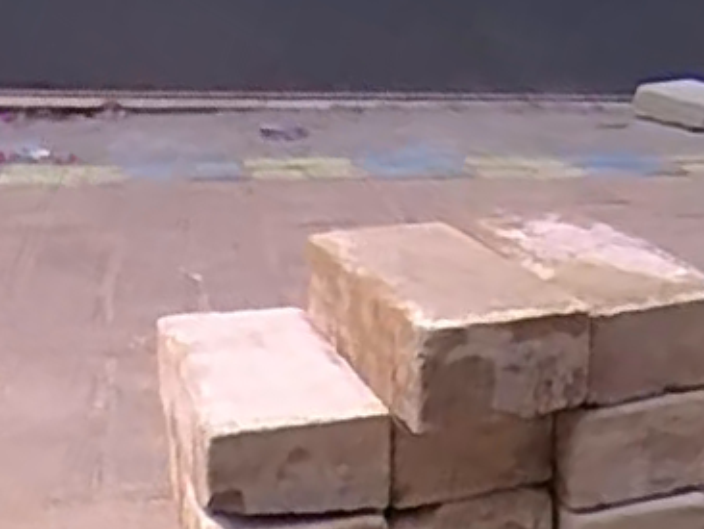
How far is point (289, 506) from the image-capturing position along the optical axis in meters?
0.657

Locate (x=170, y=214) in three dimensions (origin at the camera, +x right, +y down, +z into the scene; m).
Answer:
(-0.260, -0.071, 1.742)

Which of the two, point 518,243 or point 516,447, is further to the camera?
point 518,243

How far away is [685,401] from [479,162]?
54.19 inches

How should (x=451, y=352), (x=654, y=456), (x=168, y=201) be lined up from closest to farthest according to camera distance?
1. (x=451, y=352)
2. (x=654, y=456)
3. (x=168, y=201)

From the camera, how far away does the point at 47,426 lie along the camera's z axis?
3.522 ft

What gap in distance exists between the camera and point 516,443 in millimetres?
696

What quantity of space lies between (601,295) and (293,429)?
0.197 metres

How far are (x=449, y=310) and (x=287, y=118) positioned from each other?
1.688 m

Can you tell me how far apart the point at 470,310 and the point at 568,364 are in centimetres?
6.8

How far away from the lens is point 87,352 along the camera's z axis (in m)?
1.231

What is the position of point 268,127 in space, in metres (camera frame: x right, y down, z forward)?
(-0.157, -0.258, 2.281)

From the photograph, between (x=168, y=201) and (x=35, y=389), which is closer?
(x=35, y=389)

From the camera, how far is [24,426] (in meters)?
1.076

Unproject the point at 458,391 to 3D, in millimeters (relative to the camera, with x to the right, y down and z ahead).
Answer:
(57, 68, 628)

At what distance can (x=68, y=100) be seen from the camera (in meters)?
2.389

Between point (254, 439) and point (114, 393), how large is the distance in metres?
0.512

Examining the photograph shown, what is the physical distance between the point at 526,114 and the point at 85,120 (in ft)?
2.995

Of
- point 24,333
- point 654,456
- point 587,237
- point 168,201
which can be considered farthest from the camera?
point 168,201

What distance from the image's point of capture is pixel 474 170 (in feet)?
6.705

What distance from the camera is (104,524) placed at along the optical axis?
0.913 metres

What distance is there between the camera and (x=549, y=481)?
27.59 inches

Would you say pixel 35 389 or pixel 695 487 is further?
pixel 35 389
